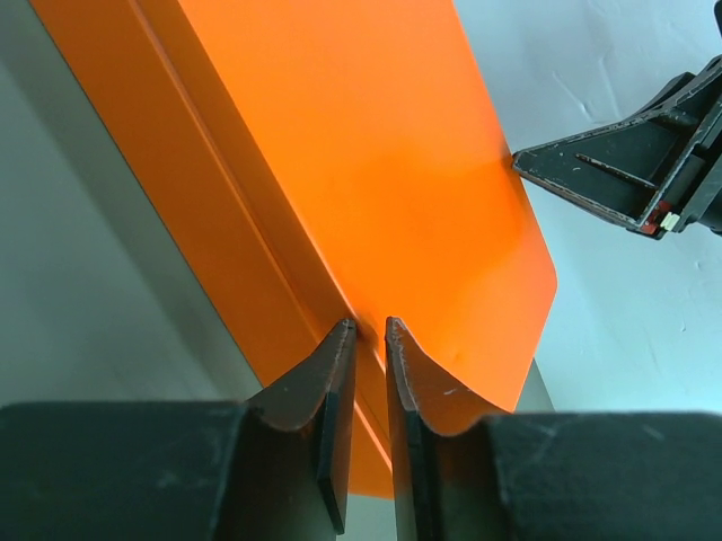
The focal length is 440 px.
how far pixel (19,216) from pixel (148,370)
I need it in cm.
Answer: 6.4
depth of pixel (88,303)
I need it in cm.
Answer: 14.5
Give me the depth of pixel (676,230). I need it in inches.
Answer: 9.5
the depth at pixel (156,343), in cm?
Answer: 16.0
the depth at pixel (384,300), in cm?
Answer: 15.1
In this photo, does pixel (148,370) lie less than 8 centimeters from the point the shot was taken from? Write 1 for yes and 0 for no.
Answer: 0
